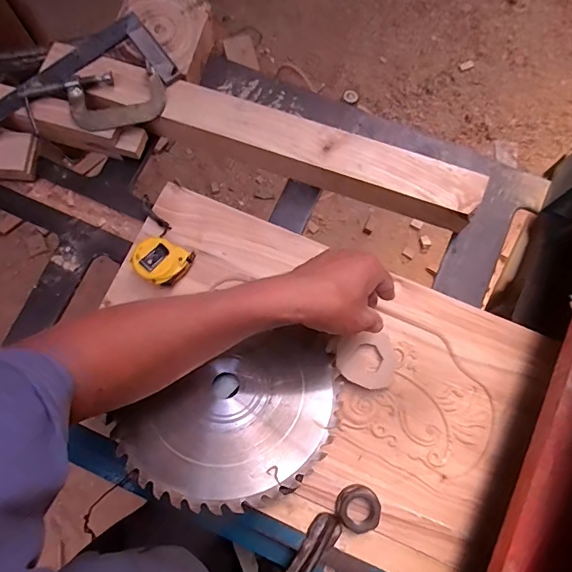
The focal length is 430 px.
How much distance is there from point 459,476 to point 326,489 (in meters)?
0.15

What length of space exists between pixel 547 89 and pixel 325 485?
180.2cm

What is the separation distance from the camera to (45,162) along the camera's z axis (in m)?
0.65

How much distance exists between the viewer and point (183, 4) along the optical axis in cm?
64.8

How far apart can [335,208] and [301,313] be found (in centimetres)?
118.0

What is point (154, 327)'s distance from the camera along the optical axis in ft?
1.11

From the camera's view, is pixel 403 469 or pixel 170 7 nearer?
pixel 403 469

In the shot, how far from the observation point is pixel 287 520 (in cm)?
45.3

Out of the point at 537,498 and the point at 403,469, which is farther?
the point at 403,469

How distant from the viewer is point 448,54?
171.3 centimetres

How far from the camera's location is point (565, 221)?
1.934 feet

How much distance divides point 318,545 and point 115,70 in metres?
0.66

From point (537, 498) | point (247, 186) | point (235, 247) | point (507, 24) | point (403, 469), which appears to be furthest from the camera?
point (507, 24)

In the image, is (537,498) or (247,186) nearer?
(537,498)

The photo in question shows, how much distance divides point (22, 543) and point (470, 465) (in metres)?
0.44

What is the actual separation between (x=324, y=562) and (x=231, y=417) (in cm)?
20.6

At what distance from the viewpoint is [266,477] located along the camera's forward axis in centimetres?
39.5

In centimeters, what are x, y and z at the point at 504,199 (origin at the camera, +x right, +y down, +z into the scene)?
(30.3, -11.7, 61.8)

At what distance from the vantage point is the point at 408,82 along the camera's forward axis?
1.68 meters

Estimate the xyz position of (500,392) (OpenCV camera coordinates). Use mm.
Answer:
(246, 123, 492)

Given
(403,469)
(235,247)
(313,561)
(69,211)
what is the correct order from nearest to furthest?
1. (313,561)
2. (403,469)
3. (235,247)
4. (69,211)

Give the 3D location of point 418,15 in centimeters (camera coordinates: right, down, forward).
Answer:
(50.7, -103.1, 175.8)

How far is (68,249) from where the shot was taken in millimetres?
603
